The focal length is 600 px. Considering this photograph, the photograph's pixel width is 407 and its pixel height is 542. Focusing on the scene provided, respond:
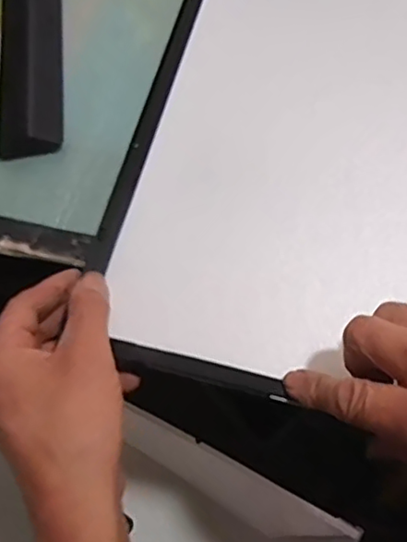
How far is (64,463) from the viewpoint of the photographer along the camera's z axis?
285 millimetres

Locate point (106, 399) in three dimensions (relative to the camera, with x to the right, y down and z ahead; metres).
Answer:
(-0.049, 0.064, 0.307)

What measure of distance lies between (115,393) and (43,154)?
0.204 metres

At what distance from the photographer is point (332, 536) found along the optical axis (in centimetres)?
53.1

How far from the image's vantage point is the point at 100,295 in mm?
342

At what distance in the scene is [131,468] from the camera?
592mm

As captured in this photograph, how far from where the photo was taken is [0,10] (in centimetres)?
48.2

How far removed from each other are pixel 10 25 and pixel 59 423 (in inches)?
13.10

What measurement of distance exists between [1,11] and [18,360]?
0.319 m

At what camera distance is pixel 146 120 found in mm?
408

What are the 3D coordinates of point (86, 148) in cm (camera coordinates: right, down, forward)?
(-8.5, -8.9, 43.2)

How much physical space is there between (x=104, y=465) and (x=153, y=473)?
12.49 inches

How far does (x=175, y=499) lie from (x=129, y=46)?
1.363ft

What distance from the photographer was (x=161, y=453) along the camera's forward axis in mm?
581

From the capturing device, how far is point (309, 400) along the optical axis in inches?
12.40

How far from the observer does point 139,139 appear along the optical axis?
15.86 inches

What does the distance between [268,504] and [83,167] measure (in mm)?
339

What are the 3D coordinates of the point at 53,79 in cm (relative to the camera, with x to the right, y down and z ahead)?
(-11.2, -14.3, 44.3)
